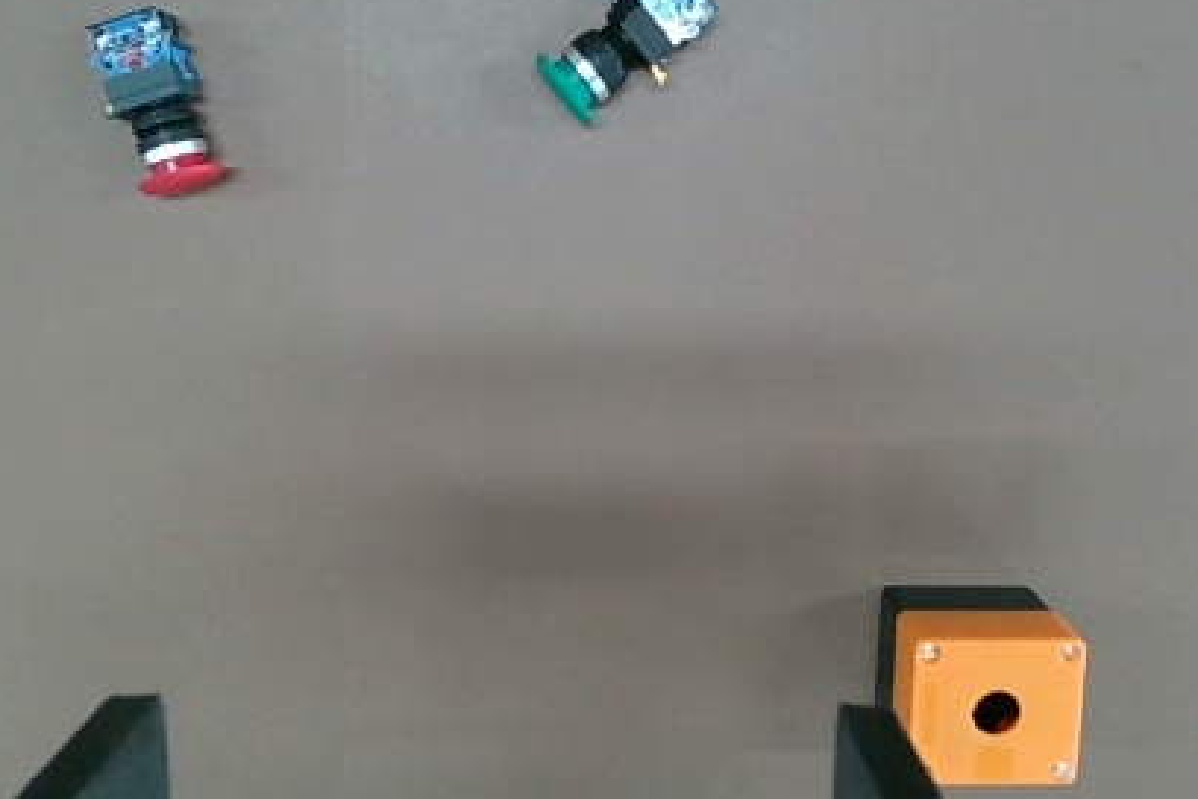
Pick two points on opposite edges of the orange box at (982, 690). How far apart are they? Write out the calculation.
Actual span ≈ 9.0 cm
Edge pixels: (980, 783), (985, 590)
Span in the image = sqrt((985 - 980)^2 + (783 - 590)^2) = 193 px
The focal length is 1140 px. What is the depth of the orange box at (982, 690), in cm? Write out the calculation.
Distance = focal length * actual span / span in the image = 1140 * 9.0 / 193 = 53.2 cm
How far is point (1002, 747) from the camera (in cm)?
51.7
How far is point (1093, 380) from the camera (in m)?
0.55
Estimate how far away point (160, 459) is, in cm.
55.8
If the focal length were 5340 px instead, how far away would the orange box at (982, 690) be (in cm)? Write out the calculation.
Distance = focal length * actual span / span in the image = 5340 * 9.0 / 193 = 249.0 cm
